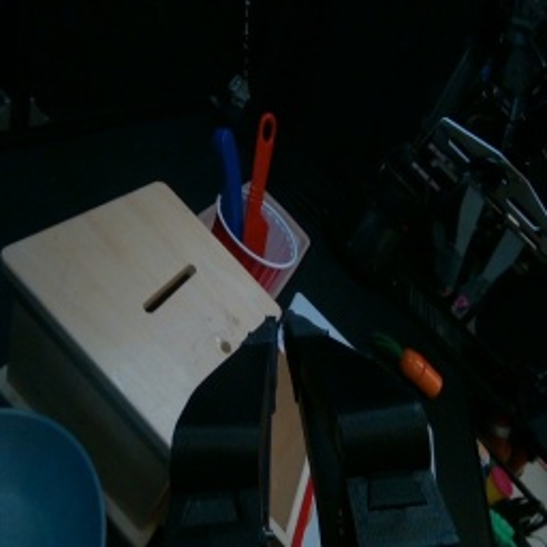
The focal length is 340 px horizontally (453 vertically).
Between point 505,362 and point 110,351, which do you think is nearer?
point 110,351

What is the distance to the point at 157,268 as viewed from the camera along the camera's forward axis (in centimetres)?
24.0

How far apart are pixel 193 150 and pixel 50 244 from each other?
0.419 meters

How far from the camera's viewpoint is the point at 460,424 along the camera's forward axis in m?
0.559

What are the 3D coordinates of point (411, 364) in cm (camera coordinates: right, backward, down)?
(21.2, -51.9, 10.1)

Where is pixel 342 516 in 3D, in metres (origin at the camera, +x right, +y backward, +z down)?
(0.015, -0.076, 0.041)

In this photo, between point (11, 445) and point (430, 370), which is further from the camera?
point (430, 370)

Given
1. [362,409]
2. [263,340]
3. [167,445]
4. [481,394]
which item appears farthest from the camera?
[481,394]

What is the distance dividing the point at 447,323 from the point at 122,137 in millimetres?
683

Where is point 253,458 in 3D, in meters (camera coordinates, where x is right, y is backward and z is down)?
(-0.005, -0.070, 0.028)

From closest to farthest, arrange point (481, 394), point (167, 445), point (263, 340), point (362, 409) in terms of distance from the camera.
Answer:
point (362, 409), point (263, 340), point (167, 445), point (481, 394)

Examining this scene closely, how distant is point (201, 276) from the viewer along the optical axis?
10.19 inches

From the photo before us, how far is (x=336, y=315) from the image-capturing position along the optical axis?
545 millimetres

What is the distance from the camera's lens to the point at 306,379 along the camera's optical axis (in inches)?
4.03

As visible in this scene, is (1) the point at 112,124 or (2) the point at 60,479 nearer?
(2) the point at 60,479

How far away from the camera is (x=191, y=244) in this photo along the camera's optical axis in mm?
272

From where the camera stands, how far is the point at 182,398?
0.197 m

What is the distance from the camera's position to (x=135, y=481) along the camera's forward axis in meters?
0.208

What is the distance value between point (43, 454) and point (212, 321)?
123 mm

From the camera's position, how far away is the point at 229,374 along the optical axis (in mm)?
94

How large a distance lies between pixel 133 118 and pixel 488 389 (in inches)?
31.00

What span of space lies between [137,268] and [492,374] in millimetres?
795

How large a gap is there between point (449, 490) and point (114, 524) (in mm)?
427
